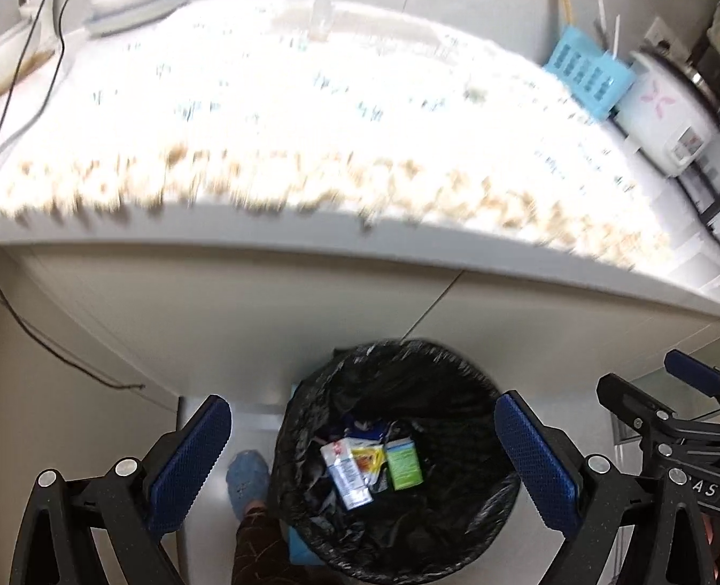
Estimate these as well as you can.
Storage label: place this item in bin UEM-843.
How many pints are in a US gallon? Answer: 8 pints
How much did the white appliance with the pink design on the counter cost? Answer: I can't tell its price from the photo.
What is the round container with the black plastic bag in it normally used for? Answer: Collecting trash
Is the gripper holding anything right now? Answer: No, there is nothing between its fingers.
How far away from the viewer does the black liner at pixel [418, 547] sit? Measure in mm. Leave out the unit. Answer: 312
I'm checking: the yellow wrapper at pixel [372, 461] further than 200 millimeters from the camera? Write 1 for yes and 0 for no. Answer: 1
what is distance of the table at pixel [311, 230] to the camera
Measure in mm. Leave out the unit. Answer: 177
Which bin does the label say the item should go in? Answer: UEM-843
